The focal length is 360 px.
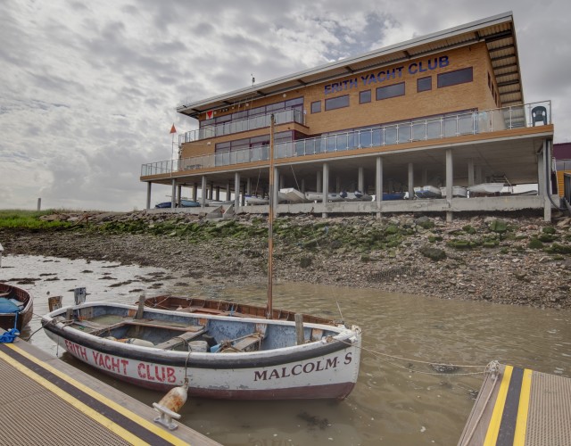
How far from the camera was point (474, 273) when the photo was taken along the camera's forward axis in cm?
1469

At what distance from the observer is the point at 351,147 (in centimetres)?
2456

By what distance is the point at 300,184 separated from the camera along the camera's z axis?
34562mm

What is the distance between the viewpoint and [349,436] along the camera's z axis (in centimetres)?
488

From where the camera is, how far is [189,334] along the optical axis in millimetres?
7324

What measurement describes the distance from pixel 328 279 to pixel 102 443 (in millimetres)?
13571

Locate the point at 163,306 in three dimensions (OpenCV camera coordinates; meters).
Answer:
(-3.51, 2.40, 10.29)

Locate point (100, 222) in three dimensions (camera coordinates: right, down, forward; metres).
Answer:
(-19.99, -0.05, 38.56)

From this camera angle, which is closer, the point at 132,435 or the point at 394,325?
the point at 132,435

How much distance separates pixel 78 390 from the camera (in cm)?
469

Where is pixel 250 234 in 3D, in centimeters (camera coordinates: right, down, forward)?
(-243, 77, 2466)

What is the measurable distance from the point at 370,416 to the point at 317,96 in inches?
1138

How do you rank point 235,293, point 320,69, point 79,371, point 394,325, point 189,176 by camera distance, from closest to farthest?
point 79,371, point 394,325, point 235,293, point 320,69, point 189,176

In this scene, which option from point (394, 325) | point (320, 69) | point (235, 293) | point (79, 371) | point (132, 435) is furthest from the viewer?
point (320, 69)

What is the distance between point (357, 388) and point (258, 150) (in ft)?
81.2

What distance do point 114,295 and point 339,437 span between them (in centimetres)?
1218

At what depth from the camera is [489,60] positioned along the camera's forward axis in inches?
979

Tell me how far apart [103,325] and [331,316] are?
6303mm

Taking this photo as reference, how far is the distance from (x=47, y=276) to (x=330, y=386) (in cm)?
1844

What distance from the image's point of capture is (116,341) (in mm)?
6664

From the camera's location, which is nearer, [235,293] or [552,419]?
[552,419]

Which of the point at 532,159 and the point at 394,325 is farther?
the point at 532,159

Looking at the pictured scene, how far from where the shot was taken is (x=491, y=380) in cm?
536
